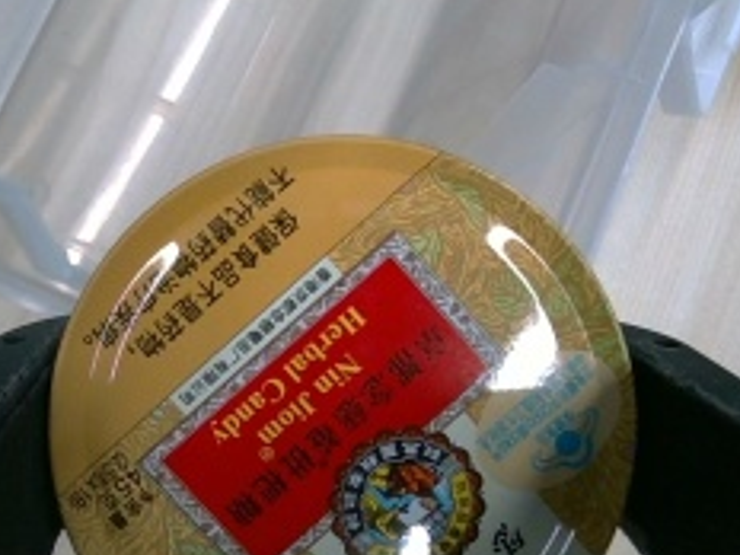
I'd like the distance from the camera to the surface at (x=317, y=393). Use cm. 7.6 cm
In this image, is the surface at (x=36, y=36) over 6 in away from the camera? yes
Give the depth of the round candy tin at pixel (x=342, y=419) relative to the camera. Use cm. 7.7 cm
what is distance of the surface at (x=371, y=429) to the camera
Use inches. 3.0 in
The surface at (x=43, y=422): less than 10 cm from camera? yes
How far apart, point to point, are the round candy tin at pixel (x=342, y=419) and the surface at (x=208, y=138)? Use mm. 194 mm
